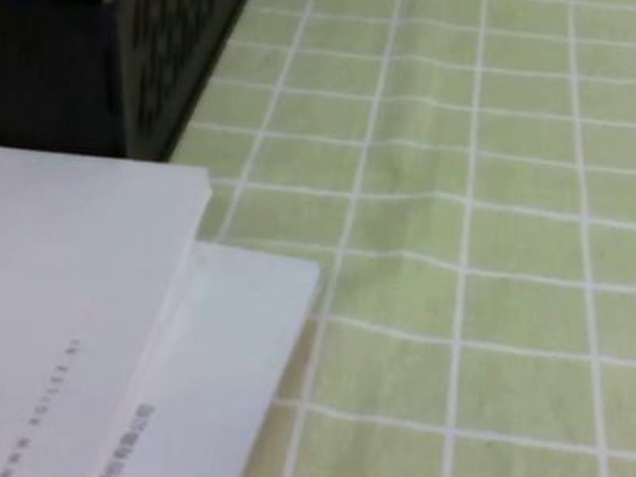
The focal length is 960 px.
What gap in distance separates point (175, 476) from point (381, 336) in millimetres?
95

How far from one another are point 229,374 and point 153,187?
0.269 ft

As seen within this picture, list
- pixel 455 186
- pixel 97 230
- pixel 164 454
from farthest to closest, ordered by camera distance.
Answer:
pixel 455 186, pixel 97 230, pixel 164 454

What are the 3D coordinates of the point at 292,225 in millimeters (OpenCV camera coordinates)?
(-10, -5, 370)

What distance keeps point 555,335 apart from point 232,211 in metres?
0.13

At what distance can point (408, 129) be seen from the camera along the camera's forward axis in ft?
1.40

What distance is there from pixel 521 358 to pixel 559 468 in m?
0.04

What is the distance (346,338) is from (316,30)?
0.22 m

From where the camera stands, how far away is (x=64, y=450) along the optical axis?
258 millimetres

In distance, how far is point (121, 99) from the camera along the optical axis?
0.33 meters

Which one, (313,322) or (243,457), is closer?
(243,457)

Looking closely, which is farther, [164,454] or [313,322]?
[313,322]

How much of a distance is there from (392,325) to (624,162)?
14.8cm

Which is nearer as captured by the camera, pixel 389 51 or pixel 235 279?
pixel 235 279

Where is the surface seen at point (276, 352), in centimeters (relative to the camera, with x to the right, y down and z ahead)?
(-1.3, 3.5, 29.1)

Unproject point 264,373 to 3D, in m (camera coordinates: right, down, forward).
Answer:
(-0.016, 0.040, 0.285)

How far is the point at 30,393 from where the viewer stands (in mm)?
271

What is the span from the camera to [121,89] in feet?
1.08

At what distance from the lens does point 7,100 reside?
13.15 inches

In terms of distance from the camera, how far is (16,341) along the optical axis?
28.5cm

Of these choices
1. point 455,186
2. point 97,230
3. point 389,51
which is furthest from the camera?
point 389,51

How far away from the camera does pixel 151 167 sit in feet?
1.12

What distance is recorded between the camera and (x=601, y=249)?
1.200 feet
